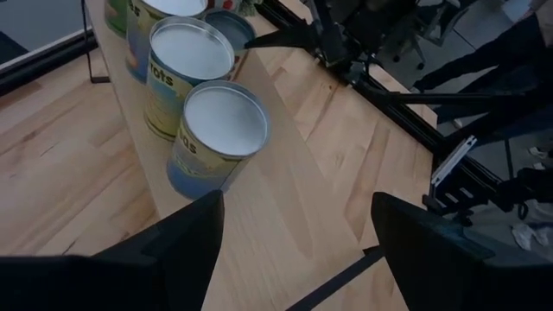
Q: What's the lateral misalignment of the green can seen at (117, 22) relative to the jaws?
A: 18.5 centimeters to the left
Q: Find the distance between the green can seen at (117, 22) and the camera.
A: 30.0 centimeters
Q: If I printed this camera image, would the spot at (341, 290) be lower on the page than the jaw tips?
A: yes
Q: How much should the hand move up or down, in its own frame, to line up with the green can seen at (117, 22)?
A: 9.2 centimeters up
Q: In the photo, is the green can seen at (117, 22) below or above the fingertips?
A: above
